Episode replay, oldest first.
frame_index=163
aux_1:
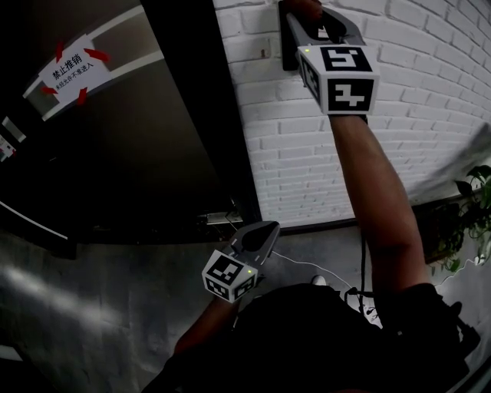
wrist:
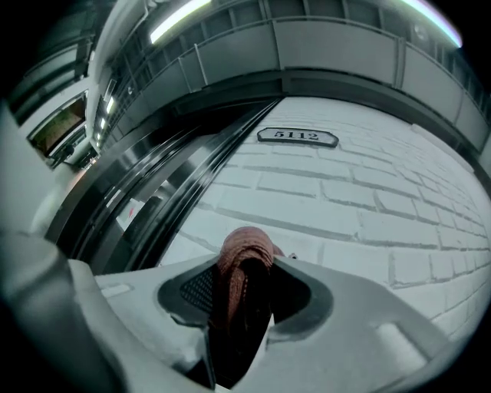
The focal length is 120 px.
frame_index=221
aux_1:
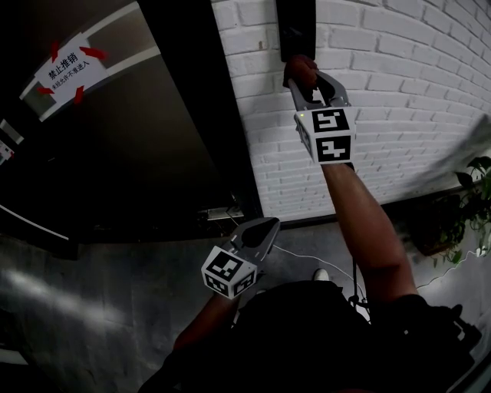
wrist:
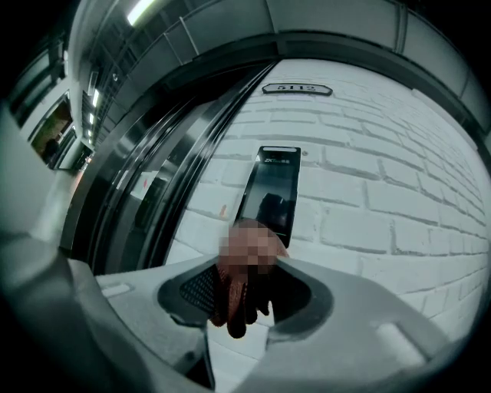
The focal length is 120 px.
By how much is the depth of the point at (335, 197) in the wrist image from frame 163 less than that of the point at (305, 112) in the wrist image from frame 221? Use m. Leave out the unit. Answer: 0.073
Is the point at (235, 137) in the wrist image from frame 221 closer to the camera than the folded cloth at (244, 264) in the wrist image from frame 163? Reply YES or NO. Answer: NO
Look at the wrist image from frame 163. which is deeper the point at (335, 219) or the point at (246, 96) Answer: point at (246, 96)
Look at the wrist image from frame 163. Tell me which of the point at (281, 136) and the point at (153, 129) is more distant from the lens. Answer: point at (153, 129)
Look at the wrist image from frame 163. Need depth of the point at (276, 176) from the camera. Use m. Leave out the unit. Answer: 0.242
